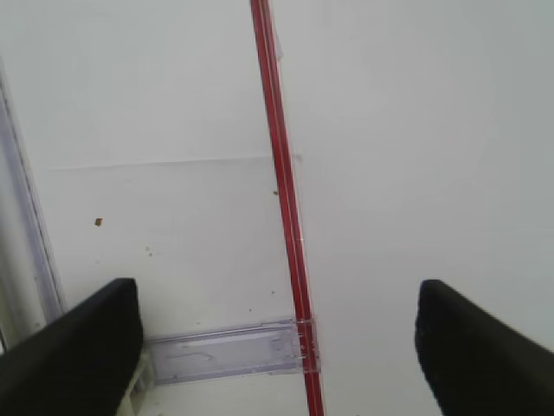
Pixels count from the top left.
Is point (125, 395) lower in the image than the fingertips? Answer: yes
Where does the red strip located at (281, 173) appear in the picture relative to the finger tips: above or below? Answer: above
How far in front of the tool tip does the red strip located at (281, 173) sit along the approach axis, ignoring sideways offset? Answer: 15.5 cm
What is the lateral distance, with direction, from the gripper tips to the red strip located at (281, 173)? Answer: 0.3 cm to the right
